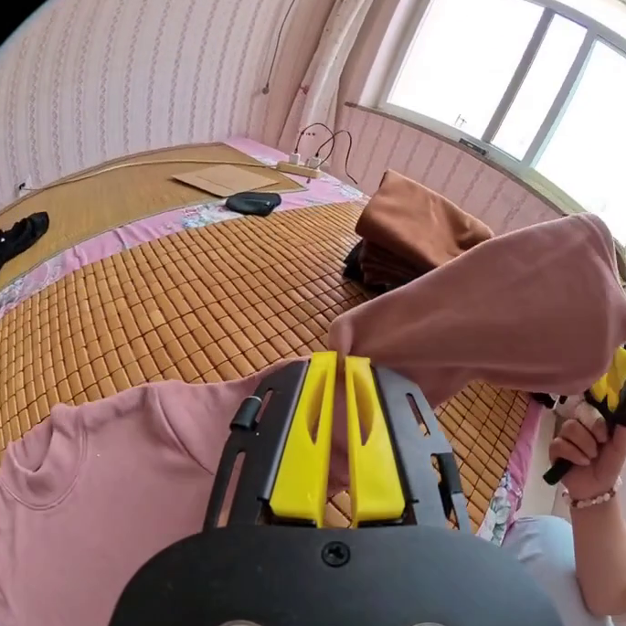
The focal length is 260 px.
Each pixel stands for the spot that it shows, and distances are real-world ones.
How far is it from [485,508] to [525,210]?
59.17 inches

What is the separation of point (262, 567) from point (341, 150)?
2026mm

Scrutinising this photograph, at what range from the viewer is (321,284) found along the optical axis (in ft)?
1.871

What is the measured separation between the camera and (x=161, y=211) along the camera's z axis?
69.3 cm

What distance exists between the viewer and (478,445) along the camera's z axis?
33.8 centimetres

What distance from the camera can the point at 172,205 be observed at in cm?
72.9

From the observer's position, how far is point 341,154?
1661mm

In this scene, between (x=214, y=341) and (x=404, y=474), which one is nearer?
(x=404, y=474)

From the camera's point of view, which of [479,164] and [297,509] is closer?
[297,509]

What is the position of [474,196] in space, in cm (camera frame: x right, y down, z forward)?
(90.9, -71.4, 124.3)

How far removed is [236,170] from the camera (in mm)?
1043

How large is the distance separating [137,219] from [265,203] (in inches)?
15.42

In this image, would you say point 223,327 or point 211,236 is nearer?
point 223,327

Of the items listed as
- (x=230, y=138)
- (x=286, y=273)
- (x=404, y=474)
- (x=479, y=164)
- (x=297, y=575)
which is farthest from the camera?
(x=230, y=138)

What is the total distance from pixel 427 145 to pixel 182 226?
4.765ft

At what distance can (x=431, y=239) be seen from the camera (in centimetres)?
46.4

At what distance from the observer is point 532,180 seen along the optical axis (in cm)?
105.5

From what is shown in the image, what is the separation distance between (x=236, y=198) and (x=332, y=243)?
1.181 feet

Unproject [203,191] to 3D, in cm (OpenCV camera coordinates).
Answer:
(-39.2, -43.4, 83.0)

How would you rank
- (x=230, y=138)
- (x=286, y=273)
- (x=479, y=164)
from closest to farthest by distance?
(x=286, y=273) → (x=479, y=164) → (x=230, y=138)

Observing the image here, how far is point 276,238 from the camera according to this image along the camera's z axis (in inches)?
26.62

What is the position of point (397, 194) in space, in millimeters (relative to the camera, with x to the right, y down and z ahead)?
(172, -257, 501)

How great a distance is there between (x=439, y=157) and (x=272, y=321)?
150.5 centimetres
